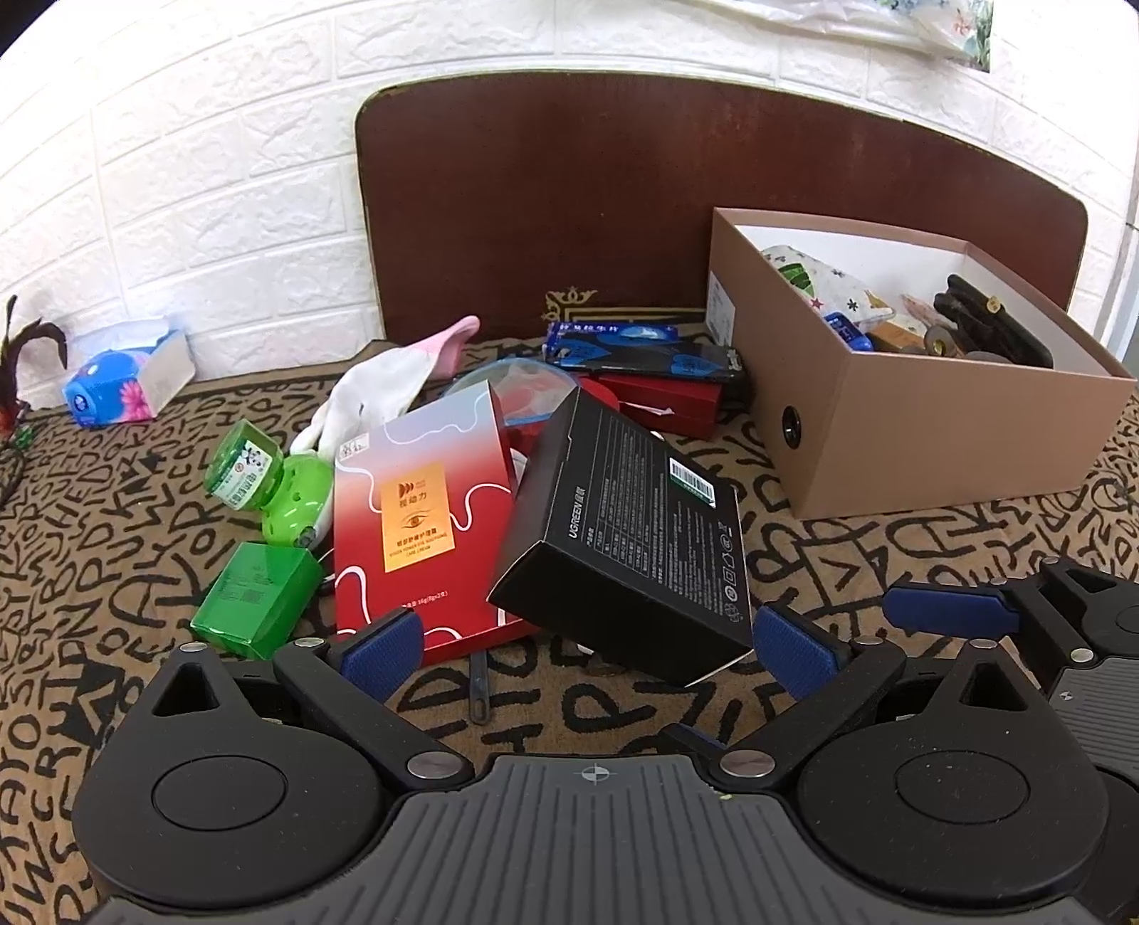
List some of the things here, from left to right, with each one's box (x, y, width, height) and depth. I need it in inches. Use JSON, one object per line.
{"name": "black tool", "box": [73, 560, 1066, 365], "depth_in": 1.7}
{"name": "green box", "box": [191, 542, 132, 118], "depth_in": 8.7}
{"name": "green toy", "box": [204, 419, 129, 130], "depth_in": 9.4}
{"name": "green plastic jar", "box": [204, 419, 80, 91], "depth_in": 9.3}
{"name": "white glove", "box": [289, 316, 190, 149], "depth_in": 13.9}
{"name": "red box", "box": [334, 382, 200, 282], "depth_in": 9.9}
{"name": "clear plastic lid", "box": [447, 357, 130, 70], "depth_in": 13.2}
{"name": "black tool", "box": [468, 650, 23, 75], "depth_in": 8.6}
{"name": "black box", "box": [488, 388, 264, 298], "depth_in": 7.6}
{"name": "red box", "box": [596, 373, 126, 66], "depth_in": 13.9}
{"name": "brown cardboard box", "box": [708, 209, 427, 310], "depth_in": 10.3}
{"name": "black tool", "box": [934, 275, 120, 94], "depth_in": 13.5}

